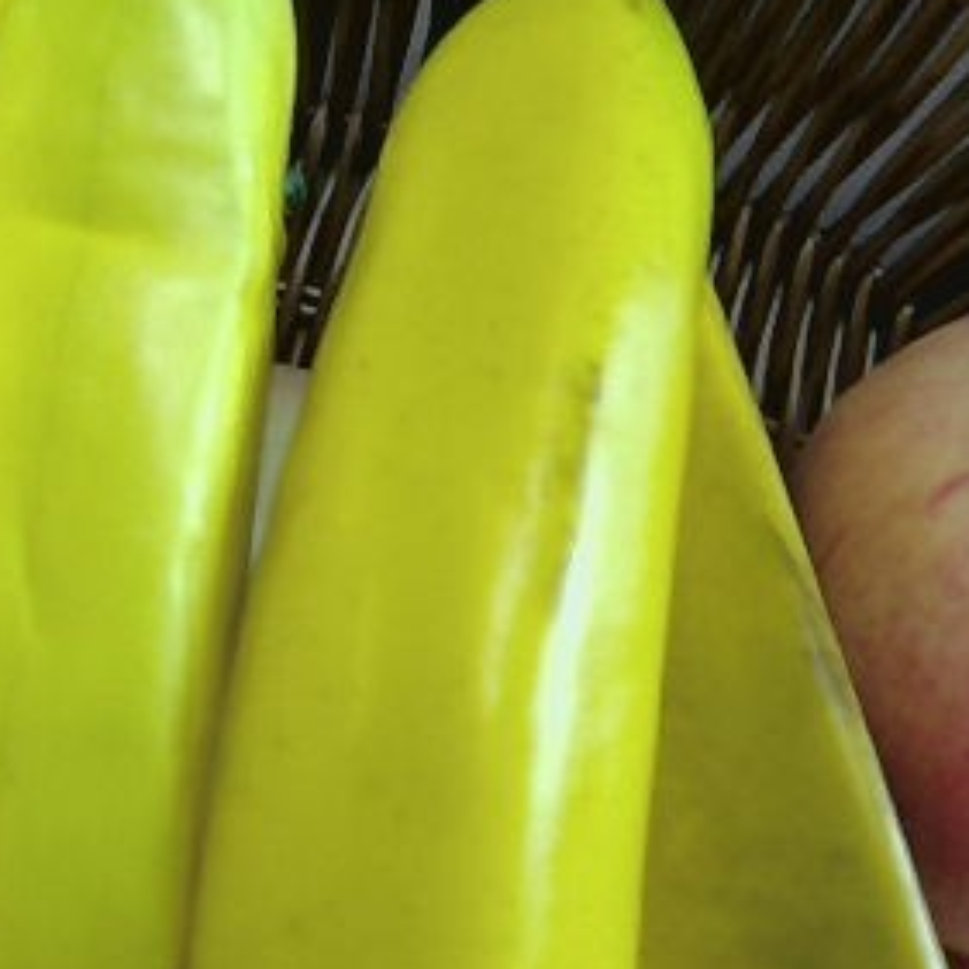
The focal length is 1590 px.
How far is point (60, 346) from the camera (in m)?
0.151
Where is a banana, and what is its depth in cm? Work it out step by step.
Pixel: (443, 715)
Edge pixels: (266, 541), (671, 578)
Size in pixels = sqrt((671 - 266)**2 + (578 - 541)**2) = 407 px
Real size ~ 3.9 cm
Distance = focal length * real size / size in pixels = 1590 * 3.9 / 407 = 15.2 cm
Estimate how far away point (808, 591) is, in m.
0.170
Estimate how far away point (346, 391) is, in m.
0.158
